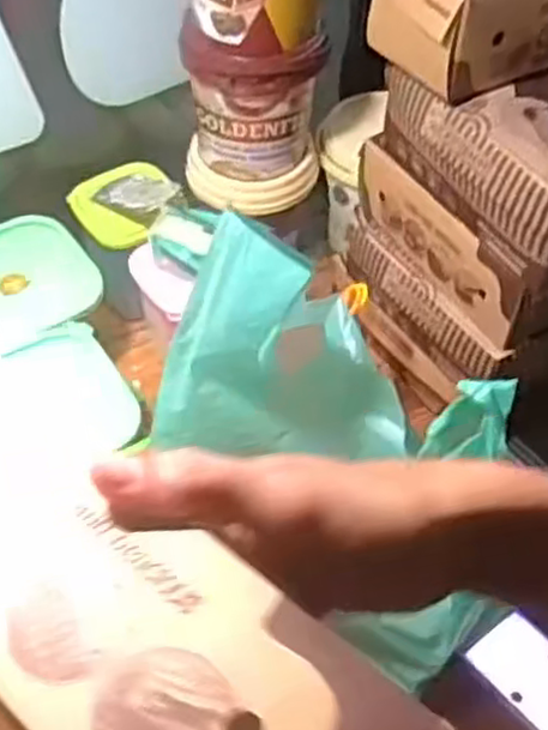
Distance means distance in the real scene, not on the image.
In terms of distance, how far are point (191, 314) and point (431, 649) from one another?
0.857 ft

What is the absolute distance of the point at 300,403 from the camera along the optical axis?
1.634 ft

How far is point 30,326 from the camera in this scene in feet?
2.48

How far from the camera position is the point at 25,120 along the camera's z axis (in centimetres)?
79.7

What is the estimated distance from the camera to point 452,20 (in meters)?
0.57

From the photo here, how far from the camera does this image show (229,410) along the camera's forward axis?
19.17 inches

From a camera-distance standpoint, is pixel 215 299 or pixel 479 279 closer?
pixel 215 299

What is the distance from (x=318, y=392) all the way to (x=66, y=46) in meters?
0.47

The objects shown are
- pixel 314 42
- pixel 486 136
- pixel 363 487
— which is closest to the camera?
pixel 363 487

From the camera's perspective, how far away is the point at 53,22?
760 millimetres

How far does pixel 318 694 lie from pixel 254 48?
646 mm

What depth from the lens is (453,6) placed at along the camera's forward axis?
0.56 m

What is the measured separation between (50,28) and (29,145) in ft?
0.35

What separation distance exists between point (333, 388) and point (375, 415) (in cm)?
3.0

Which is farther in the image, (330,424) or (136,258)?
(136,258)

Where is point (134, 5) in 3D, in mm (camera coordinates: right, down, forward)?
(-128, -319, 793)

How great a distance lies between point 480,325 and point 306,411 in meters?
0.24

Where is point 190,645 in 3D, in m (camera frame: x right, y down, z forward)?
(-0.021, 0.069, 0.192)

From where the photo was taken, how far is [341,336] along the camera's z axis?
509 mm

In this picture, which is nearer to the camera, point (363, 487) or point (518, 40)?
point (363, 487)

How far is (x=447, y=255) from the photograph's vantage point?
69.0 cm

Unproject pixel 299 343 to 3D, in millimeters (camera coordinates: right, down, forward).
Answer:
(16, -12, 551)

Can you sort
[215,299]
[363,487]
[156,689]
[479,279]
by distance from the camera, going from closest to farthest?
[156,689] < [363,487] < [215,299] < [479,279]
